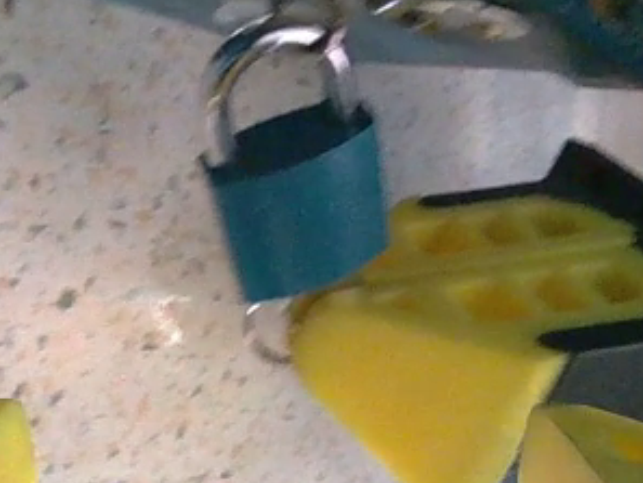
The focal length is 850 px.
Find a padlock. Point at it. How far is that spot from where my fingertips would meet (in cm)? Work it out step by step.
Where the fingertips would meet: pixel (275, 447), depth ≈ 9.3 cm
Padlock: pixel (295, 180), depth ≈ 10.8 cm
Ahead = object depth - fingertip depth = 10.8 - 9.3 = 1.5 cm
Right of the fingertips ≈ 0.3 cm
Down from the fingertips ≈ -2.9 cm
Total distance = sqrt(ahead^2 + right^2 + down^2) = sqrt(1.5^2 + 0.3^2 + (-2.9)^2) = 3.3 cm
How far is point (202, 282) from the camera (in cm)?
16.7
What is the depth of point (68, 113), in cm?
13.3
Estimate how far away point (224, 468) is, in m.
0.179
